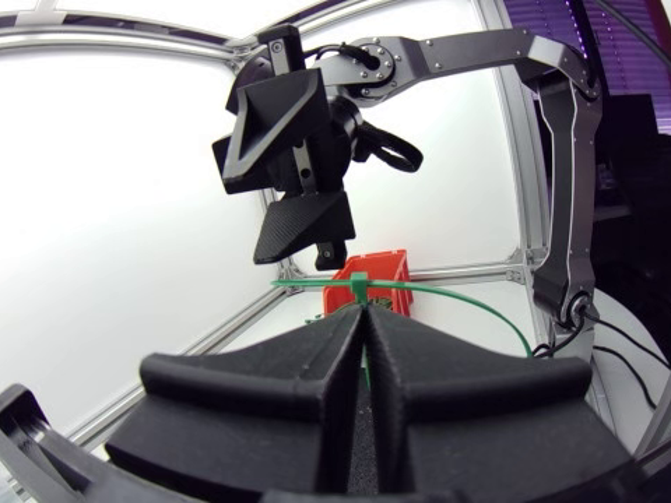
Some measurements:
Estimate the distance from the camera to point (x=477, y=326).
Relative to the camera, point (x=477, y=326) sits at a depth of 55.8 cm.
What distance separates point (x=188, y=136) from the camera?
The image puts point (x=188, y=136) at a depth of 71.9 cm.
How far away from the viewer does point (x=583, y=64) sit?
The distance between the lens and point (x=583, y=64) is 23.3 cm.
